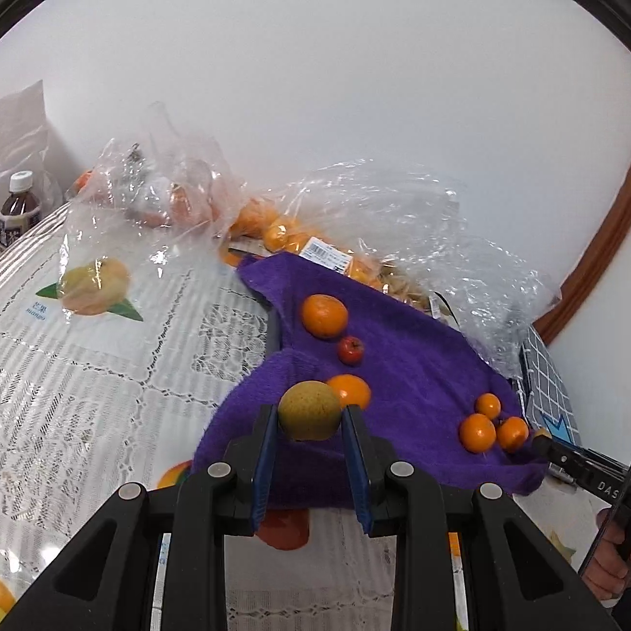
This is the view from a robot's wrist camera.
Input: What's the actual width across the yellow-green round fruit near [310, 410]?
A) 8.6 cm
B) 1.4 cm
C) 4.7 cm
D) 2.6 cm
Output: D) 2.6 cm
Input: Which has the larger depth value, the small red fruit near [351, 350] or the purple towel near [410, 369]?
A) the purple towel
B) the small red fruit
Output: A) the purple towel
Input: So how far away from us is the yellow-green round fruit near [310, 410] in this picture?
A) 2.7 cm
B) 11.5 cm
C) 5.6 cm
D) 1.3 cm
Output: B) 11.5 cm
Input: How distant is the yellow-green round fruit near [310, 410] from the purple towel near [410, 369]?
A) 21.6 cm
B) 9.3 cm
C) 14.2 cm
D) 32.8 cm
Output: A) 21.6 cm
